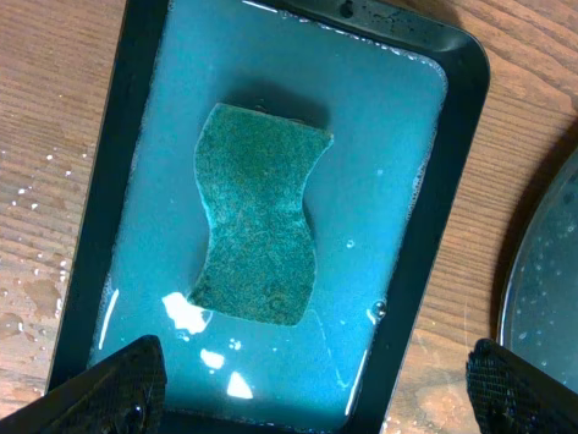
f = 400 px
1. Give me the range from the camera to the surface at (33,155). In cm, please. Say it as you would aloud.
twenty-four centimetres
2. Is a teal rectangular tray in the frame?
yes
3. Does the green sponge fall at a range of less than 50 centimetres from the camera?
yes
